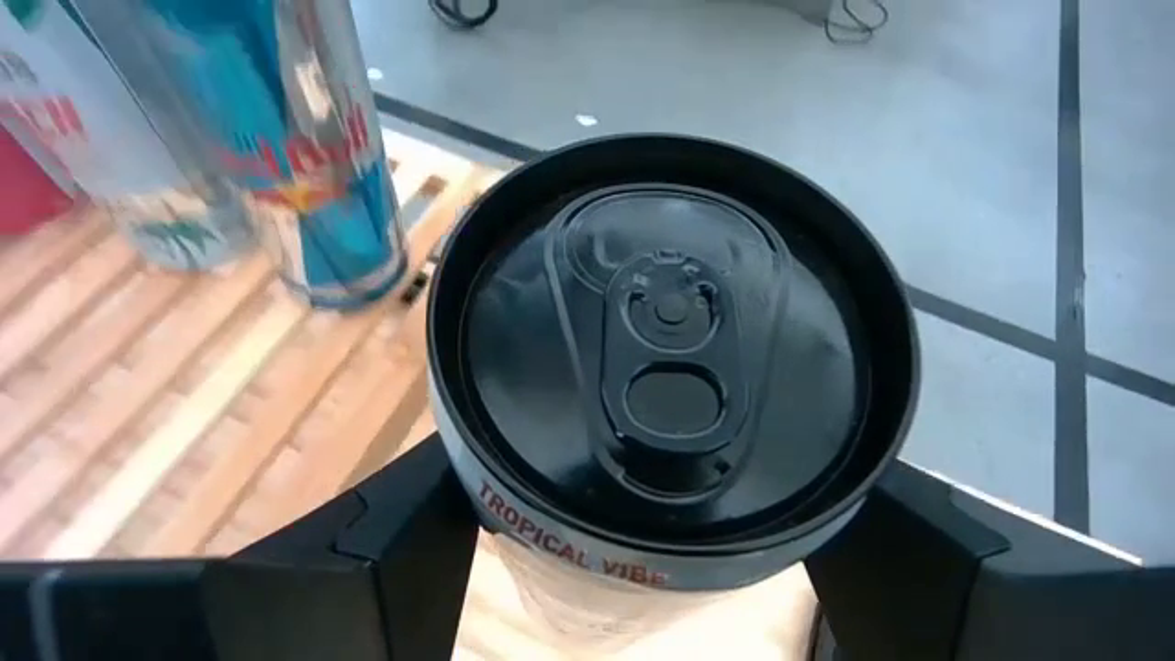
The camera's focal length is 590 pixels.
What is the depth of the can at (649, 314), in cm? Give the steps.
Real span ≈ 6.3 cm
Edge pixels: (571, 147), (770, 573)
Span in pixels = √((770 - 571)² + (573 - 147)²) = 470 px
Distance from the camera = focal length · real span / span in pixels = 590 · 6.3 / 470 = 7.9 cm
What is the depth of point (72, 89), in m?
0.174
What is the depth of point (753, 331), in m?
0.076
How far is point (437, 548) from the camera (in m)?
0.075
